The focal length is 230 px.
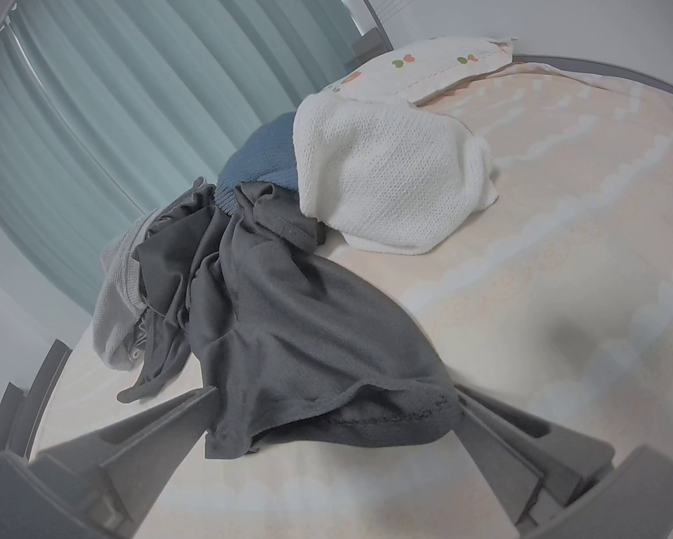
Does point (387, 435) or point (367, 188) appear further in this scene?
point (367, 188)

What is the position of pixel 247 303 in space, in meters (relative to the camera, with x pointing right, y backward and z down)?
(-0.062, -0.151, 0.023)

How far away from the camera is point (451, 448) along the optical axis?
7.1 centimetres

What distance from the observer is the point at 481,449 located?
0.182 feet

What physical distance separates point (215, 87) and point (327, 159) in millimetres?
1348

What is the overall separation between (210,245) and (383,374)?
0.693ft

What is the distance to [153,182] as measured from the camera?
1134 mm

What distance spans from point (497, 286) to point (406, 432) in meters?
0.08

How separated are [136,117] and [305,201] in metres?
1.56

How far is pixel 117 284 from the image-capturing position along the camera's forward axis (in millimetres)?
208

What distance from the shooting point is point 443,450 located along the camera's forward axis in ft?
0.23

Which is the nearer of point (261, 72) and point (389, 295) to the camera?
point (389, 295)

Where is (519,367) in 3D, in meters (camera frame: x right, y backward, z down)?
(0.077, -0.078, 0.040)

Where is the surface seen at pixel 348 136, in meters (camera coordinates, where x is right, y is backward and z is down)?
(0.008, -0.120, -0.075)

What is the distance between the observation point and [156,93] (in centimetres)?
84.1

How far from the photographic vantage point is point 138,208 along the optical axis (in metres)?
1.20

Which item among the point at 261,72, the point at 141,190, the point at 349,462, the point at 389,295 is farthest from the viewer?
the point at 141,190

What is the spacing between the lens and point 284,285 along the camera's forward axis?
141mm

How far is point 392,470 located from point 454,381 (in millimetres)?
45

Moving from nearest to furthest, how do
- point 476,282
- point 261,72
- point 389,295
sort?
1. point 476,282
2. point 389,295
3. point 261,72

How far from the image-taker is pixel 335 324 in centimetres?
11.8

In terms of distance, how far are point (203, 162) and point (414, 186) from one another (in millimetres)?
1432
